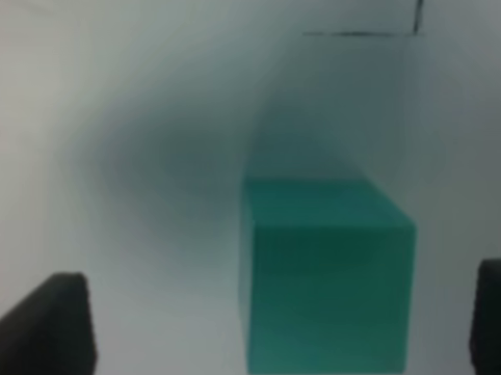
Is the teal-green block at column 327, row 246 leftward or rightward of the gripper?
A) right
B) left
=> A
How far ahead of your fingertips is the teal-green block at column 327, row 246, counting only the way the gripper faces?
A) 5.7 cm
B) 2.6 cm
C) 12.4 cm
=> B
